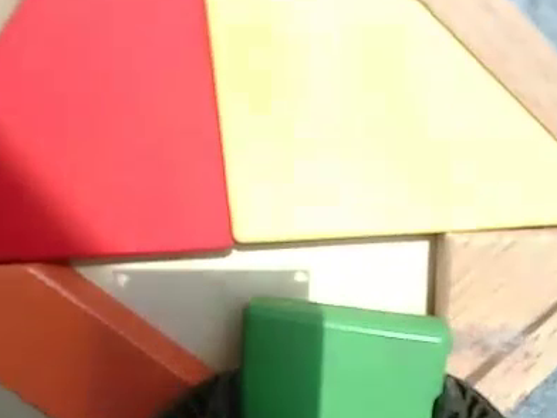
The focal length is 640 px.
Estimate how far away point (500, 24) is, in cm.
10.1
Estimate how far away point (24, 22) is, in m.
0.100
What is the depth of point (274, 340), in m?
0.110
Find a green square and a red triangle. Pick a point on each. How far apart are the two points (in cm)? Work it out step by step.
Green square: pixel (340, 381), depth ≈ 11.1 cm
Red triangle: pixel (78, 147), depth ≈ 10.6 cm
Difference across the image ≈ 5.9 cm
Depth difference = 11.1 − 10.6 = 0.5 cm
Distance = √(difference across the image² + depth difference²) = √(5.9² + 0.5²) = 5.9 cm
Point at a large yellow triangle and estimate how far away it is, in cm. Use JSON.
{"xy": [365, 125], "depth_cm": 10.5}
